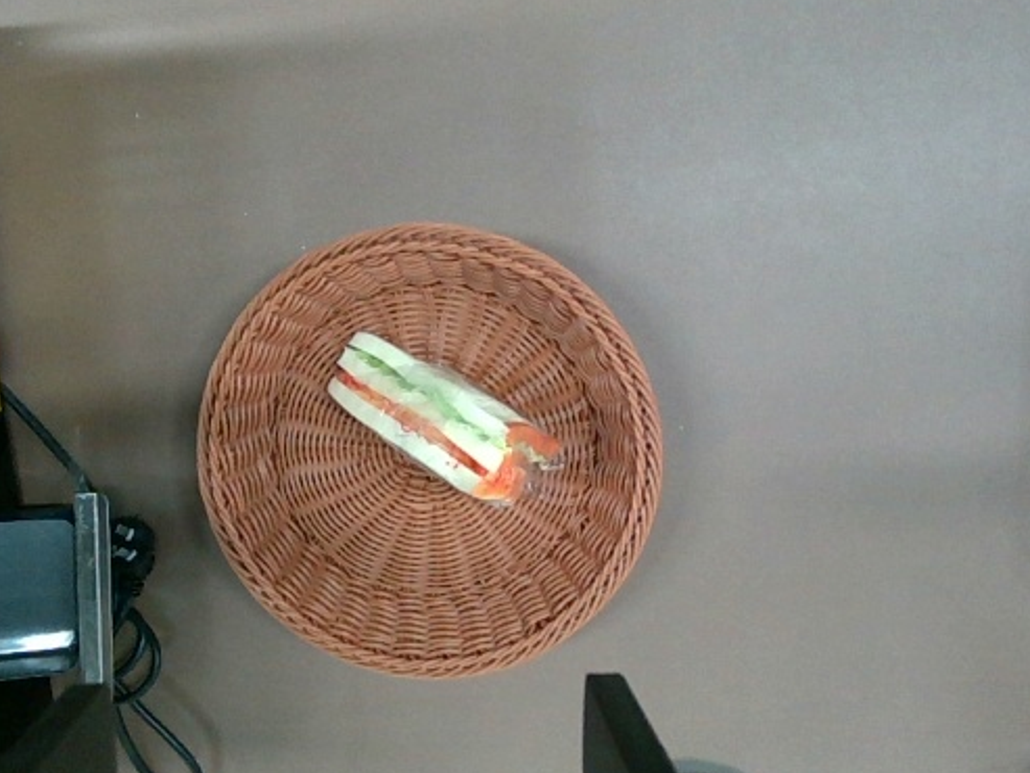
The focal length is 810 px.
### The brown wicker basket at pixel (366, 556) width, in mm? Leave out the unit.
289

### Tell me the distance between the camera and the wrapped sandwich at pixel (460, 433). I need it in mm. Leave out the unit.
443

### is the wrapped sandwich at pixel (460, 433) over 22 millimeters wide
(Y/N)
Y.

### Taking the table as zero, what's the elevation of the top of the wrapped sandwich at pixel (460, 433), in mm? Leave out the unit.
128

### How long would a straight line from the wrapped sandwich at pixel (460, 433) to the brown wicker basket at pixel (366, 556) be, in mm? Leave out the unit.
167

